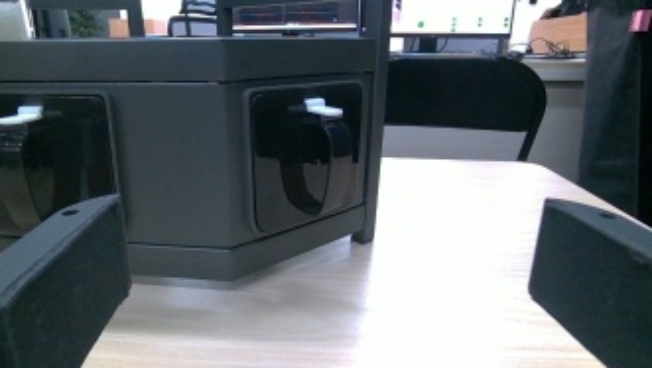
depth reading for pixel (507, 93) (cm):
87
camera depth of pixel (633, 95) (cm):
126
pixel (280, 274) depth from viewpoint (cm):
21
